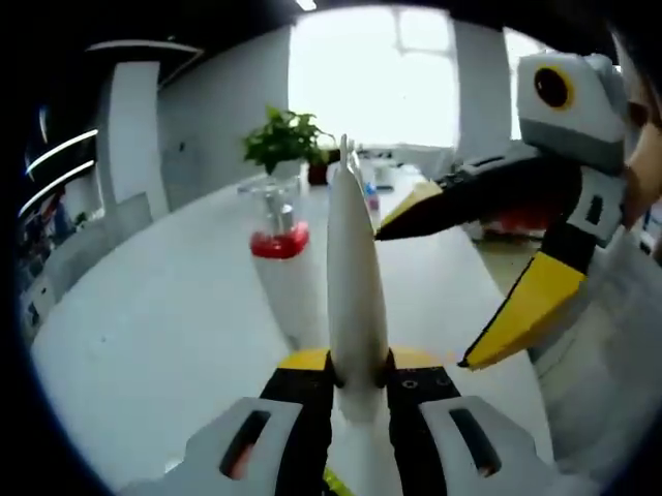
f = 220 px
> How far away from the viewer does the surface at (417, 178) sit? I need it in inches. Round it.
That's 40 inches.
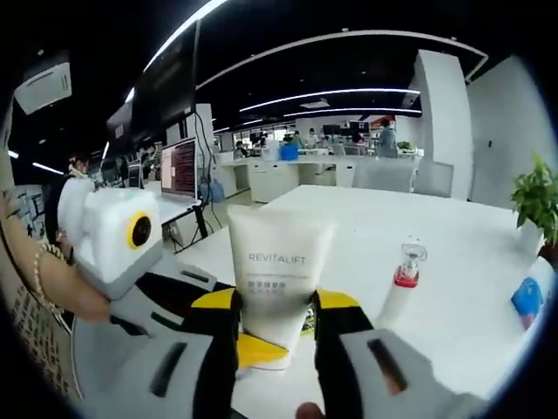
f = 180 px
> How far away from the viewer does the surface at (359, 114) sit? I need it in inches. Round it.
That's 194 inches.
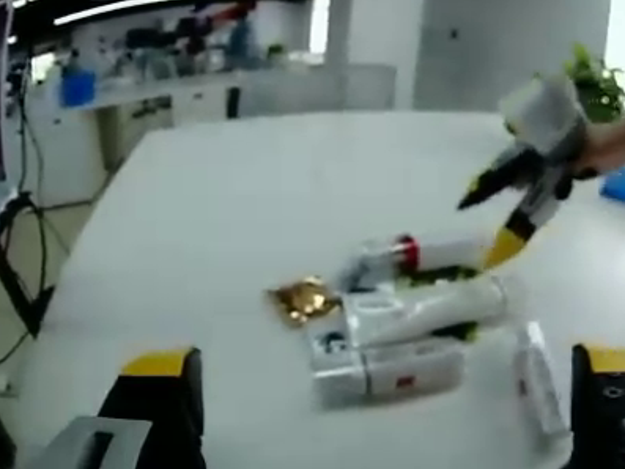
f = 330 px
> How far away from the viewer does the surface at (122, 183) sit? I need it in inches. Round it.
That's 25 inches.
